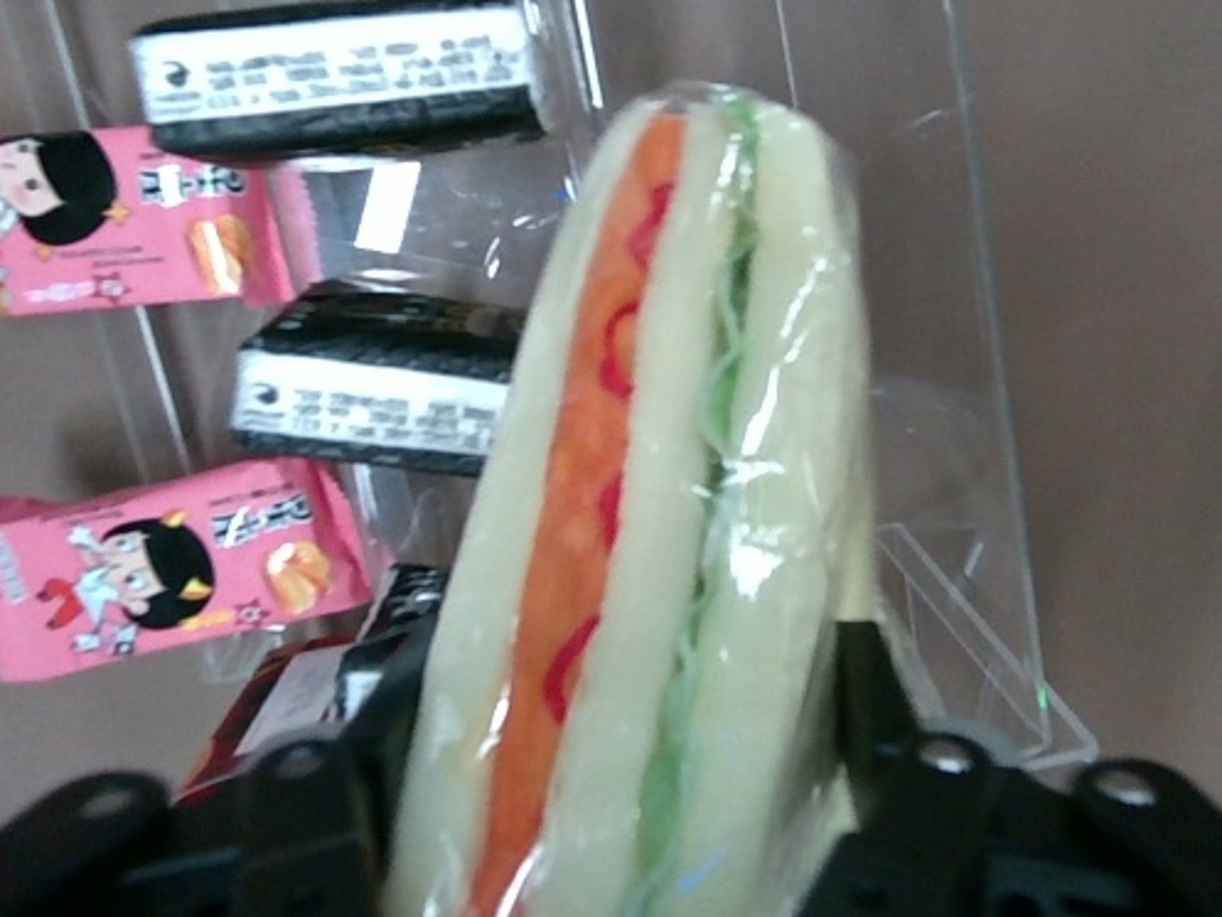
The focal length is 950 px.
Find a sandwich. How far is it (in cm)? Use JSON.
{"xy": [618, 755], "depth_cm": 12.3}
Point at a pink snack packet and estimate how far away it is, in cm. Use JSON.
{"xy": [247, 547], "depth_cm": 27.3}
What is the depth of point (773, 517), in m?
0.137
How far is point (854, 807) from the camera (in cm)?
12.0
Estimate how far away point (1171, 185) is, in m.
0.351
